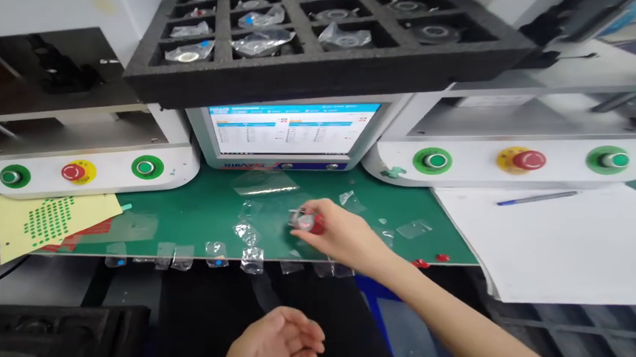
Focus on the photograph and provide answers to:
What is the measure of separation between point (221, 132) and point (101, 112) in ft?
0.887

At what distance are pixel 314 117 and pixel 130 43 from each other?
0.798ft

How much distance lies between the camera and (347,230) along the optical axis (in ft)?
0.996

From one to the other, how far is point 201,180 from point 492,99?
0.542m

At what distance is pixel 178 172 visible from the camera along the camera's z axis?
14.67 inches

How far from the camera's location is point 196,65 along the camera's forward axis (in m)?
0.161

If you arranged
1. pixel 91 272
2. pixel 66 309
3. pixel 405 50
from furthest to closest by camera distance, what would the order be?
pixel 91 272, pixel 66 309, pixel 405 50

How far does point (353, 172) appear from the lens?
1.677ft

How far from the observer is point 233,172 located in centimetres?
44.7

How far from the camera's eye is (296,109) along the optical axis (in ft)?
1.019

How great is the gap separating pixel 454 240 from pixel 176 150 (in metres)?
0.479

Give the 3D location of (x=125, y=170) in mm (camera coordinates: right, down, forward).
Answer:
(-336, -18, 341)

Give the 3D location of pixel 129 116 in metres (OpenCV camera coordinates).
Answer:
(-0.357, -0.162, 0.362)

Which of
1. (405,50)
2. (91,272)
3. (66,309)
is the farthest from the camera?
(91,272)

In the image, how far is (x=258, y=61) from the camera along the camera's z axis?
17.5 cm

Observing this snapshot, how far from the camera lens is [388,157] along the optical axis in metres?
0.458

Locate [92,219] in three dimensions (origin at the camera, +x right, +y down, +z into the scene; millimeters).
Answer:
(-390, 102, 324)

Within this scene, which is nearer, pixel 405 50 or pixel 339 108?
pixel 405 50

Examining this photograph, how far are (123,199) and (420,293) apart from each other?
1.521 ft

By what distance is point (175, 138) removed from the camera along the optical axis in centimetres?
33.4

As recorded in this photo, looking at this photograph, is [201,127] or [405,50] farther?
[201,127]

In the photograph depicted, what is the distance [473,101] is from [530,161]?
15.0cm
